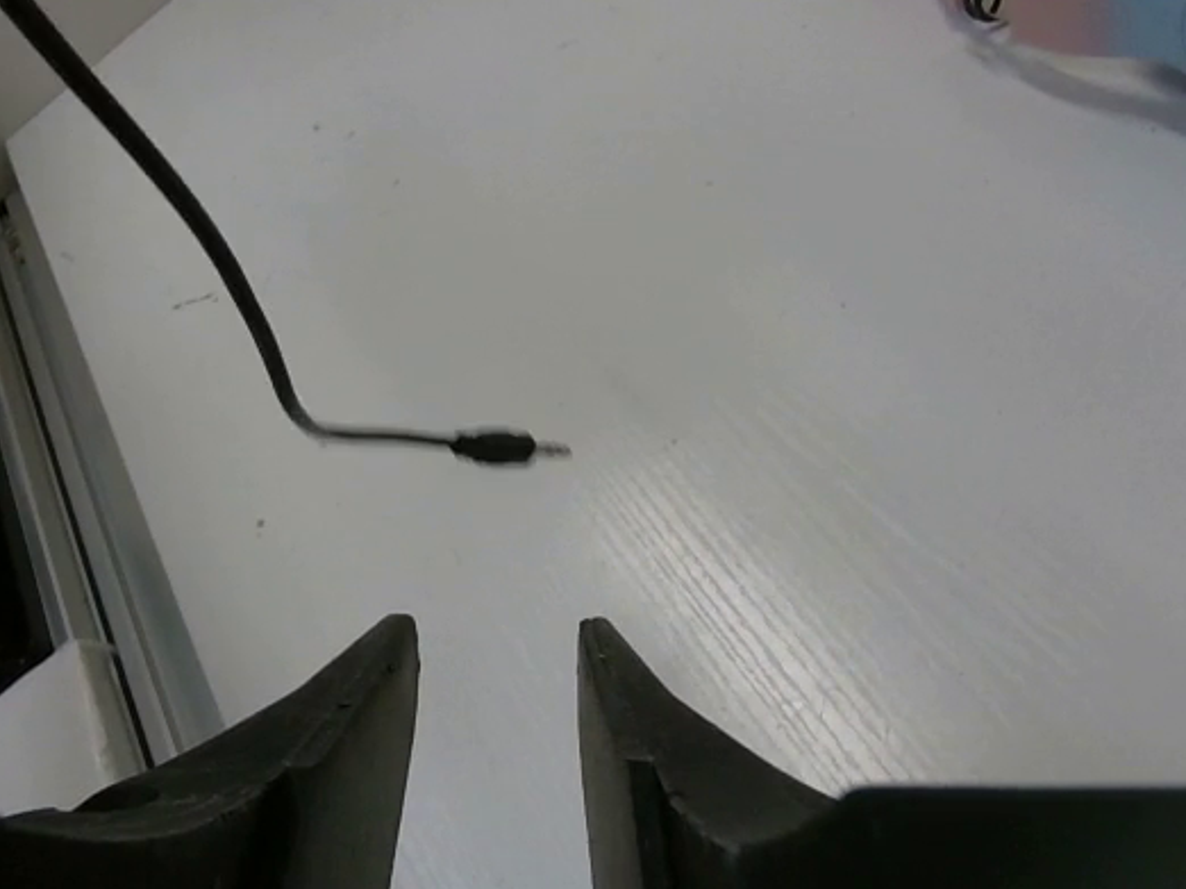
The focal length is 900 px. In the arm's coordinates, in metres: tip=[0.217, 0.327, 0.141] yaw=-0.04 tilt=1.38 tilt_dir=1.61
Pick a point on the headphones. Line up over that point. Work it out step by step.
Headphones: at (1173, 23)
Where the gripper would land: (676, 784)
Error right in the picture ≈ 0.167 m
Error up in the picture ≈ 0.190 m
Picture right, in the arm's axes = (cos(yaw), sin(yaw)) = (cos(-0.04), sin(-0.04)) = (0.999, -0.040)
Picture up, in the arm's axes = (-sin(yaw), cos(yaw)) = (0.040, 0.999)
Move = error right * picture right + error up * picture up = 0.167 * (0.999, -0.040) + 0.190 * (0.040, 0.999) = (0.174, 0.183) m
Goal = tip + move = (0.217, 0.327) + (0.174, 0.183) = (0.391, 0.510) m
Length of the move = sqrt(0.174^2 + 0.183^2) = 0.253 m
Lined up to begin with (within 0.02 m)? 0.253 >= 0.02, so no
